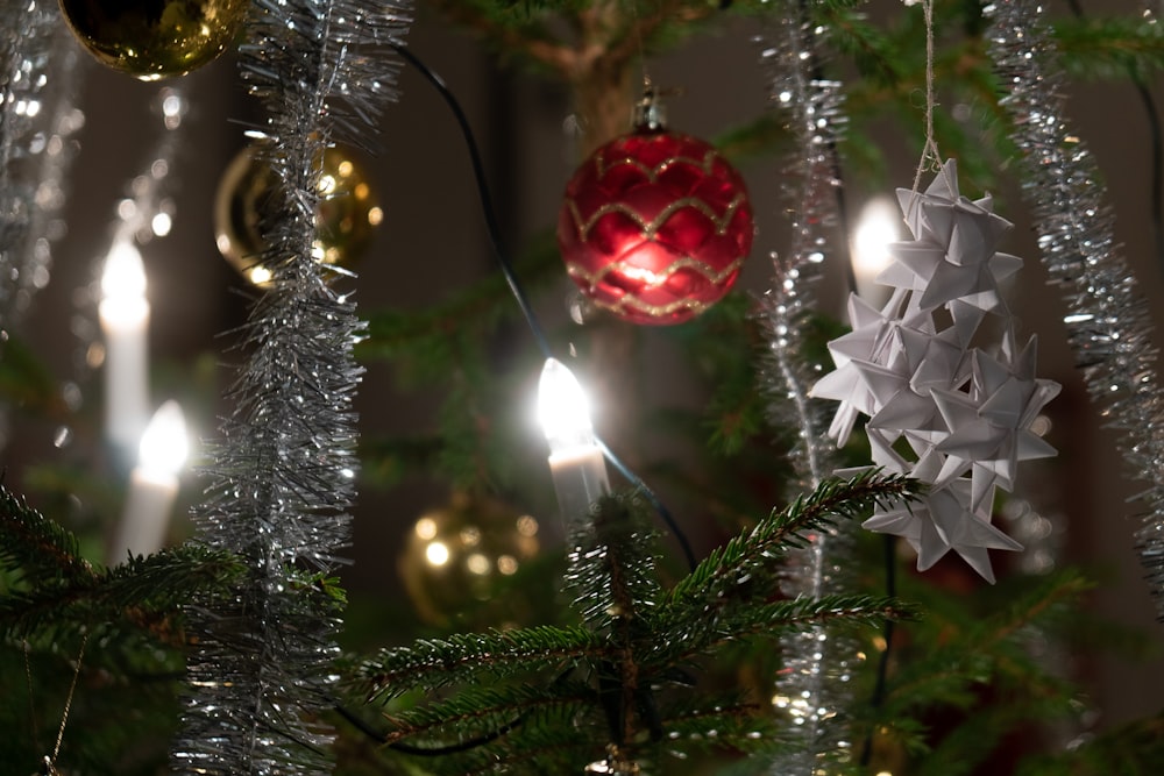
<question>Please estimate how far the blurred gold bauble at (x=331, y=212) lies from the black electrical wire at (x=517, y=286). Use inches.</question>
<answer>Approximately 6in.</answer>
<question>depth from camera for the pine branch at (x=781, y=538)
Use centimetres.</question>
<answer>43cm from the camera.</answer>
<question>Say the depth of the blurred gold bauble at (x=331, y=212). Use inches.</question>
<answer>About 25in.</answer>
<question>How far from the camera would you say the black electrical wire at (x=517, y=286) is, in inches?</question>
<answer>Maybe 20in.</answer>
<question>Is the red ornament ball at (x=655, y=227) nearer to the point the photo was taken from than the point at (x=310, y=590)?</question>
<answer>no</answer>
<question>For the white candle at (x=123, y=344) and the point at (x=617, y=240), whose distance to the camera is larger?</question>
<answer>That would be the white candle at (x=123, y=344).</answer>
